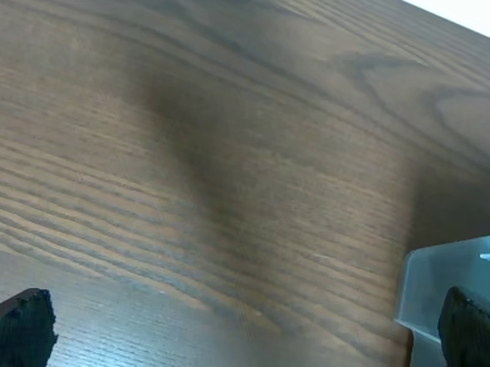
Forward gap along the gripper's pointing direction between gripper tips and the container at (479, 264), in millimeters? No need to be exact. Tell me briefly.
Looks like 135mm.
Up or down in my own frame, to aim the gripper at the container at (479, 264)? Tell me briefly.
It's down in the gripper's frame.
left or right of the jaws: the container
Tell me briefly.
It's right for the container.
